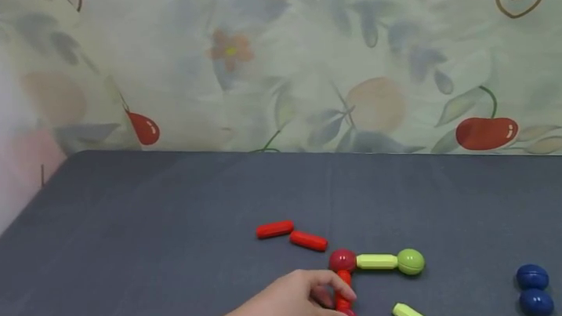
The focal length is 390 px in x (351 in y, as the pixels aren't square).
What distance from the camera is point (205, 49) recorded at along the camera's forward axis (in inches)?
23.91

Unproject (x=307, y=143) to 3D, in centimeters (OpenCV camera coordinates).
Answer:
(5.0, -3.1, 72.1)

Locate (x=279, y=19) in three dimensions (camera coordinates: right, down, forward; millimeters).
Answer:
(-1, -225, 563)

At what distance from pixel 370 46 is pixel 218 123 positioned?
30.6 centimetres

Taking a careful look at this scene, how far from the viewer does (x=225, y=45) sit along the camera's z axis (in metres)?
0.606

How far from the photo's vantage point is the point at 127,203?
0.633 metres

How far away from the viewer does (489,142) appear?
2.129 feet

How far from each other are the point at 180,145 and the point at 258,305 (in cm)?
43.5

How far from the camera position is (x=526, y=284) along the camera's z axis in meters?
0.456

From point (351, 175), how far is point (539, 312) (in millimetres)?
326

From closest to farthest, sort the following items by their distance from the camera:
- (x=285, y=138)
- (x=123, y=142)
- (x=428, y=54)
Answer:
(x=428, y=54) → (x=285, y=138) → (x=123, y=142)

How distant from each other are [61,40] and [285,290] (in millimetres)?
590

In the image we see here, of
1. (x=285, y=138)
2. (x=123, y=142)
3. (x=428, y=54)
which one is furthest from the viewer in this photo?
(x=123, y=142)

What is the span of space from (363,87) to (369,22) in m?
0.122

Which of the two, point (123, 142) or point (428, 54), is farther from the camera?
point (123, 142)

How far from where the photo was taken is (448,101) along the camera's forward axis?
0.603m

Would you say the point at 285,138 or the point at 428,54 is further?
the point at 285,138

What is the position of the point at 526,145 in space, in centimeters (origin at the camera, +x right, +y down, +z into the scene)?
(42.9, -2.4, 65.0)

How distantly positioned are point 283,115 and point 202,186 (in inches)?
7.58

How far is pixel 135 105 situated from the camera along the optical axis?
2.233 ft

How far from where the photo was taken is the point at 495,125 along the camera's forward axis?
24.54 inches

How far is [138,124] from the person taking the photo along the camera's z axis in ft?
2.356
